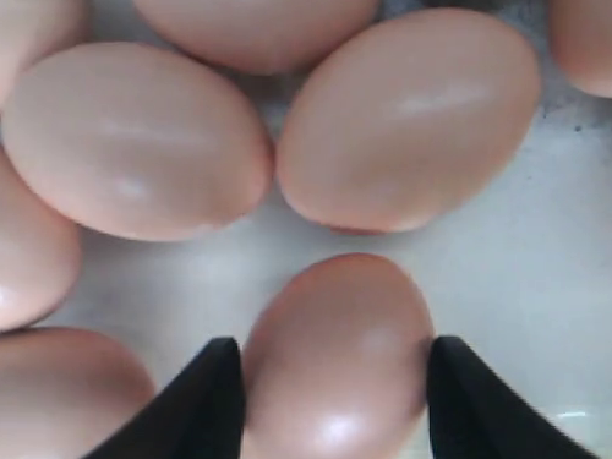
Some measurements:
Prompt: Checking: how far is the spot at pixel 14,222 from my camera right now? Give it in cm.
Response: That's 12.4 cm.

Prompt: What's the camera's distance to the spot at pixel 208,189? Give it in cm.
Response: Looks like 11.4 cm.

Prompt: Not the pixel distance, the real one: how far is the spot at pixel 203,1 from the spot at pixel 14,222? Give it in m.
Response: roughly 0.058 m

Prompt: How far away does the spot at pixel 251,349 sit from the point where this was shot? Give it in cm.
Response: Roughly 12.2 cm.

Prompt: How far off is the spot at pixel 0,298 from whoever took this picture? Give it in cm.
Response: Around 12.8 cm.

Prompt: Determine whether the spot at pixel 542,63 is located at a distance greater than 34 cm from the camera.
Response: No

